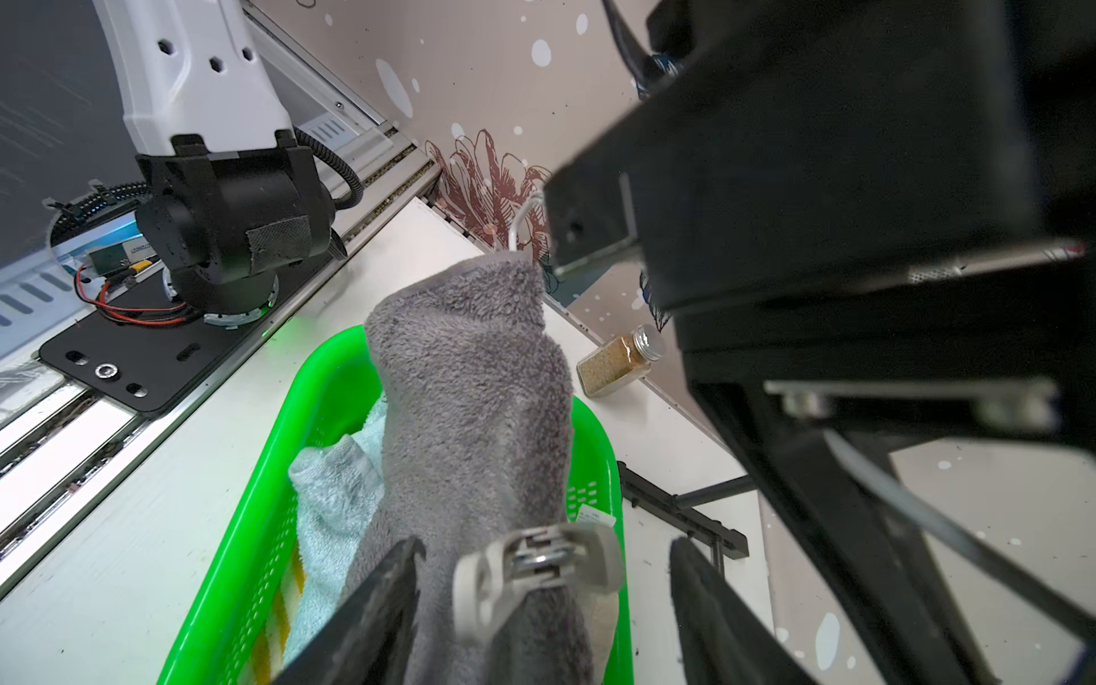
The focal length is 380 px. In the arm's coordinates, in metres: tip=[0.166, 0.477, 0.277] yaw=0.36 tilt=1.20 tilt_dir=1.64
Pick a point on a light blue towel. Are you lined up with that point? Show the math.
Light blue towel: at (337, 479)
Going straight down, the gripper lands at: (440, 582)
Error right in the image ~ -0.030 m
Error up in the image ~ 0.049 m
Image right, in the arm's axes = (cos(yaw), sin(yaw)) = (cos(0.36), sin(0.36)) = (0.936, 0.352)
Image up, in the arm's axes = (-sin(yaw), cos(yaw)) = (-0.352, 0.936)
Move = error right * image right + error up * image up = -0.030 * (0.936, 0.352) + 0.049 * (-0.352, 0.936) = (-0.045, 0.035) m
Goal = tip + move = (0.166, 0.477) + (-0.045, 0.035) = (0.121, 0.512) m
Distance to move = sqrt((-0.045)**2 + 0.035**2) = 0.057 m
Lined up (within 0.02 m)? 0.057 >= 0.02, so no
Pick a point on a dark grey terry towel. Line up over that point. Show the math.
Dark grey terry towel: at (474, 372)
Going straight down, the gripper lands at: (440, 582)
Error right in the image ~ -0.013 m (measured in the arm's xy plane; from this camera angle, the point appears right of the landing spot)
Error up in the image ~ 0.060 m
Image right, in the arm's axes = (cos(yaw), sin(yaw)) = (cos(0.36), sin(0.36)) = (0.936, 0.352)
Image up, in the arm's axes = (-sin(yaw), cos(yaw)) = (-0.352, 0.936)
Move = error right * image right + error up * image up = -0.013 * (0.936, 0.352) + 0.060 * (-0.352, 0.936) = (-0.033, 0.052) m
Goal = tip + move = (0.166, 0.477) + (-0.033, 0.052) = (0.133, 0.529) m
Distance to move = sqrt((-0.033)**2 + 0.052**2) = 0.062 m
Lined up to begin with (within 0.02 m)? 0.062 >= 0.02, so no
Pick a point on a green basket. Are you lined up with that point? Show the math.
Green basket: at (333, 395)
Going straight down, the gripper lands at: (440, 582)
Error right in the image ~ -0.043 m
Error up in the image ~ 0.108 m
Image right, in the arm's axes = (cos(yaw), sin(yaw)) = (cos(0.36), sin(0.36)) = (0.936, 0.352)
Image up, in the arm's axes = (-sin(yaw), cos(yaw)) = (-0.352, 0.936)
Move = error right * image right + error up * image up = -0.043 * (0.936, 0.352) + 0.108 * (-0.352, 0.936) = (-0.078, 0.086) m
Goal = tip + move = (0.166, 0.477) + (-0.078, 0.086) = (0.088, 0.563) m
Distance to move = sqrt((-0.078)**2 + 0.086**2) = 0.116 m
Lined up (within 0.02 m)? 0.116 >= 0.02, so no
